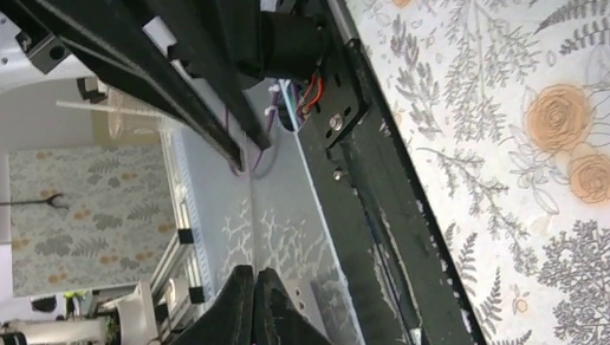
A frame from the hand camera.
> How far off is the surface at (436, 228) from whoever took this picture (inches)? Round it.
About 15 in.
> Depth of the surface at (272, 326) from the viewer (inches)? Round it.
About 4 in.
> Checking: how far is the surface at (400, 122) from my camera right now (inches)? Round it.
About 17 in.
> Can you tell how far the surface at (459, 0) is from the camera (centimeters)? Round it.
About 38 cm.
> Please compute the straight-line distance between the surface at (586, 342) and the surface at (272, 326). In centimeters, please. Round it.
About 27 cm.
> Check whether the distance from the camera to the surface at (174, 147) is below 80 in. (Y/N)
Y.
